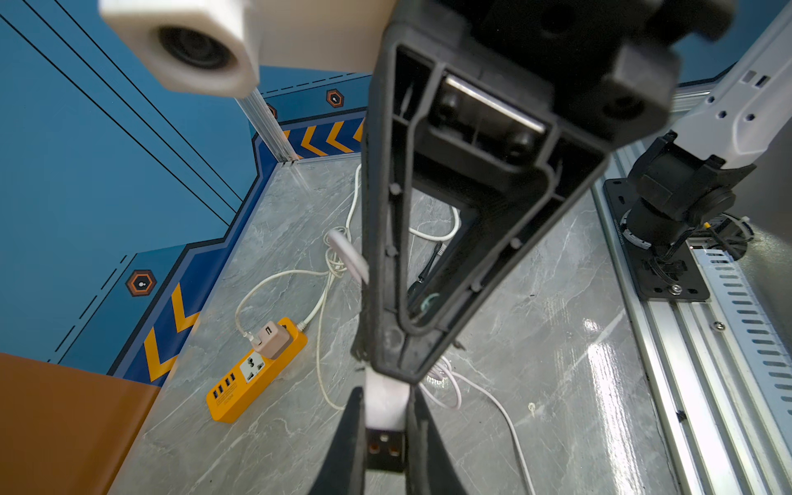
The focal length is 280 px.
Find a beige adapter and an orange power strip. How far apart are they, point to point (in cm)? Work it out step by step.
Beige adapter: pixel (274, 339), depth ≈ 39.8 cm
Orange power strip: pixel (253, 373), depth ≈ 42.2 cm
Offset across the image ≈ 7.0 cm
Depth offset = 42.2 - 39.8 = 2.4 cm
Straight-line distance = sqrt(offset across the image^2 + depth offset^2) = sqrt(7.0^2 + 2.4^2) = 7.4 cm
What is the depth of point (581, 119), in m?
0.069
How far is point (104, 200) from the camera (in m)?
0.440
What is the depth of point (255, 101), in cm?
69.4
